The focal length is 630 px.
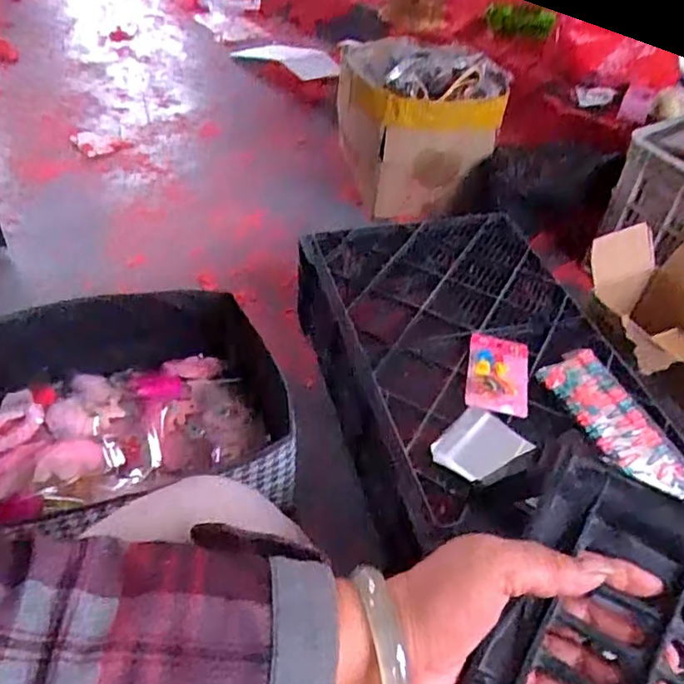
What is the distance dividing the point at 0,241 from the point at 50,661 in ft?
3.973

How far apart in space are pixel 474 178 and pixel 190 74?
96.7 cm

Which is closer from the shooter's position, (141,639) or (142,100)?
(141,639)

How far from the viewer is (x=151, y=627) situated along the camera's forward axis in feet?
0.836

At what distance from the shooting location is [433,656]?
0.283 meters

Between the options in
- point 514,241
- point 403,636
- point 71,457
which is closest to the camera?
point 403,636

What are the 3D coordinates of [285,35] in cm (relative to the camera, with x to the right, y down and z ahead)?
(-18.9, -103.0, 212.2)

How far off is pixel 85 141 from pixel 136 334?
961 millimetres

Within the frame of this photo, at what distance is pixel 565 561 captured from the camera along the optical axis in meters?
0.293

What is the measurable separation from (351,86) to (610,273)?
0.702 m

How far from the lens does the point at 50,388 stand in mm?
946

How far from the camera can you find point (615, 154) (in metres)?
1.336

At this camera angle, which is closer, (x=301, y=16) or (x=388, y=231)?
(x=388, y=231)

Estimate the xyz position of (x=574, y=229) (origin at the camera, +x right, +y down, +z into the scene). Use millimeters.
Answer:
(524, -254, 1425)

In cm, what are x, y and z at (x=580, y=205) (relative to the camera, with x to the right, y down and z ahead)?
(53.1, -30.5, 140.8)

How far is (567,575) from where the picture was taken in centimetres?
29.0

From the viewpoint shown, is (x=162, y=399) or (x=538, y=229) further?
(x=538, y=229)

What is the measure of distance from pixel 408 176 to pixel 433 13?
791 mm

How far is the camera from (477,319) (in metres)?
0.929

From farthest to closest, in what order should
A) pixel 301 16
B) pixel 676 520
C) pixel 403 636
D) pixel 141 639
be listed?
1. pixel 301 16
2. pixel 676 520
3. pixel 403 636
4. pixel 141 639

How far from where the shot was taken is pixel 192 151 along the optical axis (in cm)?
148.0

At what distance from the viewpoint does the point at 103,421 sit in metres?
0.887

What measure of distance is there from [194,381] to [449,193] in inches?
29.81
